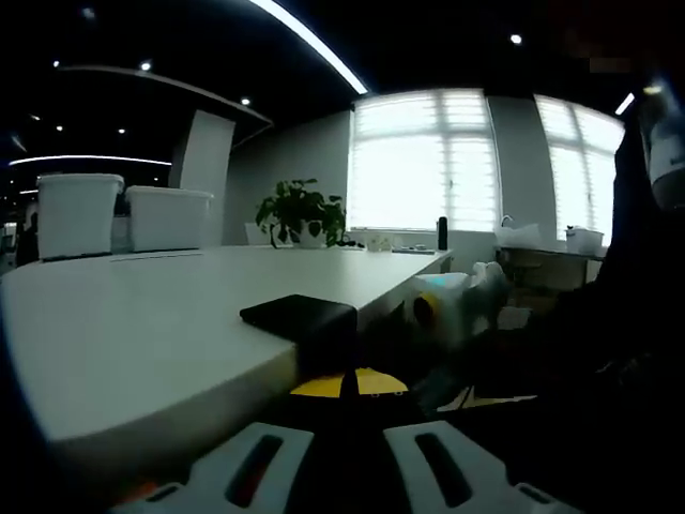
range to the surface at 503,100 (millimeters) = 1653
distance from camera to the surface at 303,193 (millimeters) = 1005
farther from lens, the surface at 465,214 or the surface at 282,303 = surface at 465,214
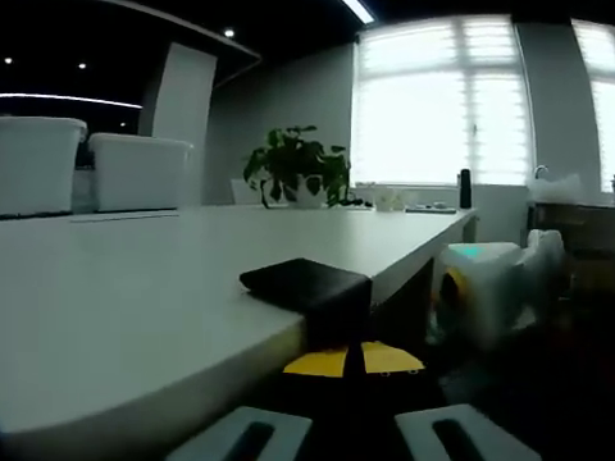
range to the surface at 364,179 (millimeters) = 2555
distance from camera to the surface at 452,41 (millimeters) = 1845
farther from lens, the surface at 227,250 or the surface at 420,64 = surface at 420,64
